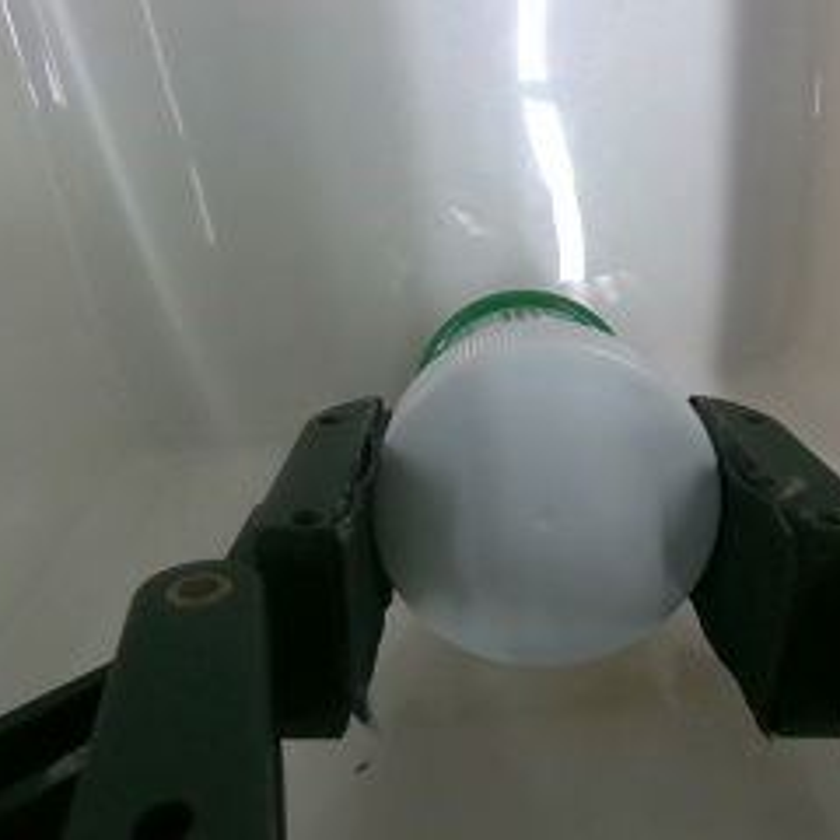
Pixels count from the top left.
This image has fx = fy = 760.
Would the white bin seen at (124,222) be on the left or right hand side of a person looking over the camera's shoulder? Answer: left
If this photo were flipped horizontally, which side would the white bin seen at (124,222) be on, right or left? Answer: right
